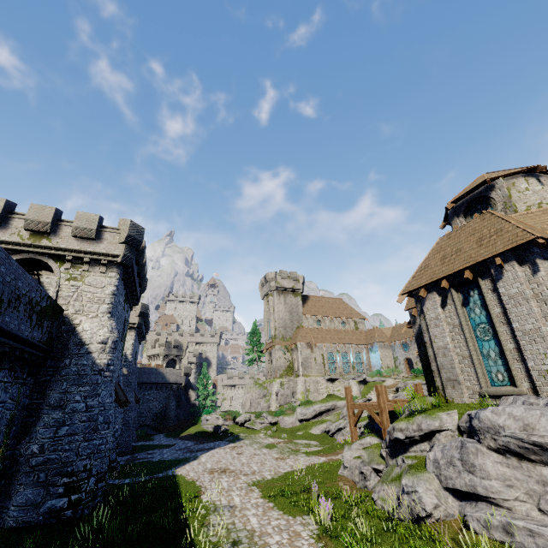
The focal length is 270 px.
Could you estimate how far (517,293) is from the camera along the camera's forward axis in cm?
1117

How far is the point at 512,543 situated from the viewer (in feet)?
25.0

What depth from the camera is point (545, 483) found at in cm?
793

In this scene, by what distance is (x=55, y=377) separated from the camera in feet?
50.7

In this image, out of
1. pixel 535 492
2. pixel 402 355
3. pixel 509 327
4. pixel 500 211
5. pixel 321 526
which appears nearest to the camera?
pixel 535 492

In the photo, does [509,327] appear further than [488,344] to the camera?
No

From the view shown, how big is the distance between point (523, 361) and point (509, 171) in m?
11.7

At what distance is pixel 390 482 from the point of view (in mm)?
12141

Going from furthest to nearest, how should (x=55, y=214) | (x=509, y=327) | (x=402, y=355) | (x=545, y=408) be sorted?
(x=402, y=355), (x=55, y=214), (x=509, y=327), (x=545, y=408)

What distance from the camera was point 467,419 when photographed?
10914mm

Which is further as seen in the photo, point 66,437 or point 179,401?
point 179,401

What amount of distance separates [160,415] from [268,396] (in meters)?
19.8

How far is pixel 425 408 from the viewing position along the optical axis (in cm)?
1247

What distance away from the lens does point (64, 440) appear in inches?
549

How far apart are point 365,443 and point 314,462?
5859mm

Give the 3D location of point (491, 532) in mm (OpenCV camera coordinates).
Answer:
(6369, 7545, 8008)

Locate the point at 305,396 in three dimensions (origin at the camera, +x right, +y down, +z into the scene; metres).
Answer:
(5.00, 19.54, 43.88)

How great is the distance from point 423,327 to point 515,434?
7.17 m

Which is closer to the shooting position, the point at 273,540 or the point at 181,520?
the point at 273,540

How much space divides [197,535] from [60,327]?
1340 cm

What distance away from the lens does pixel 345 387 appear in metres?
18.3

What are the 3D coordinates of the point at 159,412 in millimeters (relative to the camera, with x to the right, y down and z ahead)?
(-20546, 24856, 49250)

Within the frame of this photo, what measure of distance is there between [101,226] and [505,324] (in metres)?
23.8
